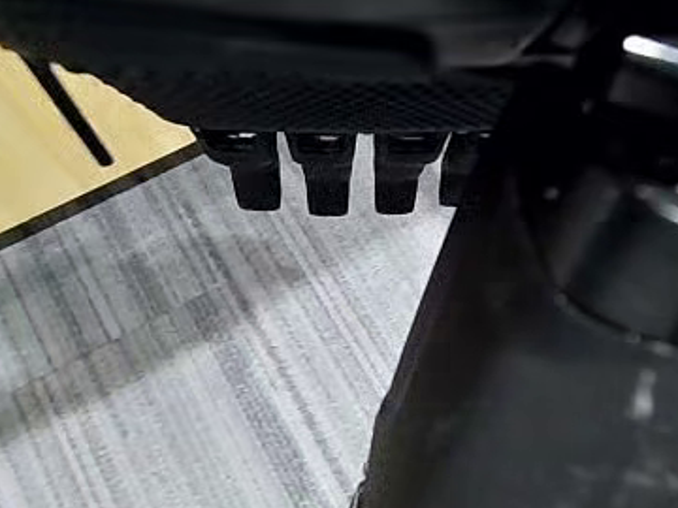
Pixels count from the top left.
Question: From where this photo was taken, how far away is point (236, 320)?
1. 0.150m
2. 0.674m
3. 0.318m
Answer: 2. 0.674m

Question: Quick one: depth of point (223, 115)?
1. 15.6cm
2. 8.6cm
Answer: 2. 8.6cm

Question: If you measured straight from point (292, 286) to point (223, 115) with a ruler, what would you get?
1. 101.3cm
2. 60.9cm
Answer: 2. 60.9cm

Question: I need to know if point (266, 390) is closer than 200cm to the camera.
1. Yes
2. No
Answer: 1. Yes

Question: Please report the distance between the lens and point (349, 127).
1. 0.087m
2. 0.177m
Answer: 1. 0.087m

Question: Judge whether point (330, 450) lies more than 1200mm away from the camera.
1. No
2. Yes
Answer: 1. No

